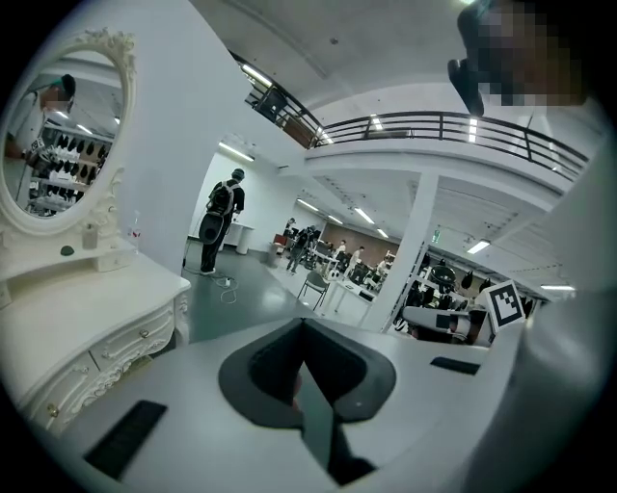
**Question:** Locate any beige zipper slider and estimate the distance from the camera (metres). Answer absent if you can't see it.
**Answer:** absent

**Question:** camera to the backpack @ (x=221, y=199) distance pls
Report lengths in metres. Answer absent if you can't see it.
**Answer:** It's 1.81 m away.

